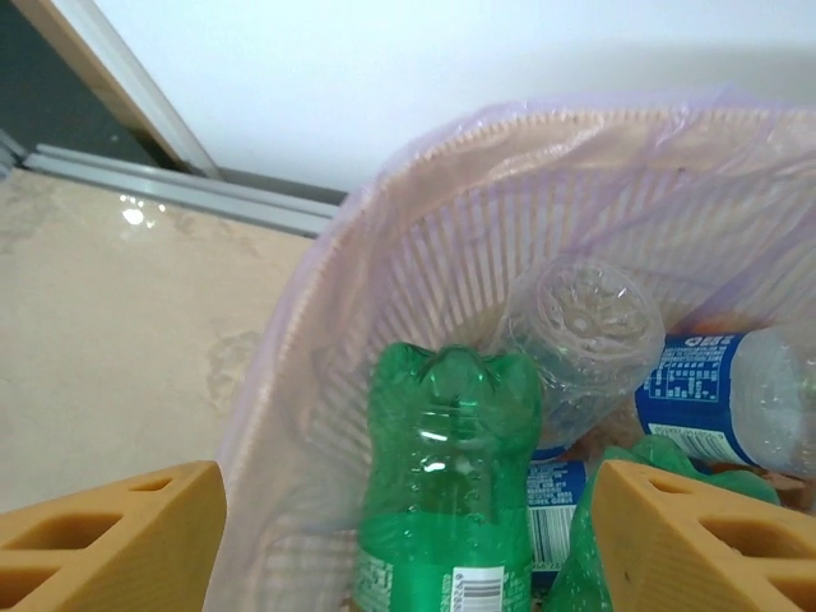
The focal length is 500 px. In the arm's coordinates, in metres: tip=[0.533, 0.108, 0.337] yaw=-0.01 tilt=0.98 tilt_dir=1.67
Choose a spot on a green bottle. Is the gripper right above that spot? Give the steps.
Green bottle: pixel (454, 413)
Where the gripper would land: (444, 521)
Gap right in the image ≈ 0.005 m
Gap up in the image ≈ 0.031 m
Image right, in the arm's axes = (cos(yaw), sin(yaw)) = (cos(-0.01), sin(-0.01)) = (1.000, -0.010)
Image up, in the arm's axes = (-sin(yaw), cos(yaw)) = (0.010, 1.000)
Move = gap right × image right + gap up × image up = 0.005 × (1.000, -0.010) + 0.031 × (0.010, 1.000) = (0.005, 0.031) m
Goal = tip + move = (0.533, 0.108) + (0.005, 0.031) = (0.538, 0.139) m
Distance to move = √(0.005² + 0.031²) = 0.031 m
Lined up (within 0.02 m)? 0.031 ≥ 0.02, so no
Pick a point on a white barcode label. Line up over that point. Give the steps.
White barcode label: pixel (477, 585)
Where the gripper would land: (444, 521)
Gap right in the image ≈ 0.009 m
Gap up in the image ≈ -0.018 m
Image right, in the arm's axes = (cos(yaw), sin(yaw)) = (cos(-0.01), sin(-0.01)) = (1.000, -0.010)
Image up, in the arm's axes = (-sin(yaw), cos(yaw)) = (0.010, 1.000)
Move = gap right × image right + gap up × image up = 0.009 × (1.000, -0.010) + (-0.018) × (0.010, 1.000) = (0.009, -0.018) m
Goal = tip + move = (0.533, 0.108) + (0.009, -0.018) = (0.542, 0.090) m
Distance to move = √(0.009² + (-0.018)²) = 0.02012 m
Lined up before moving (within 0.02 m)? 0.02012 ≥ 0.02, so no
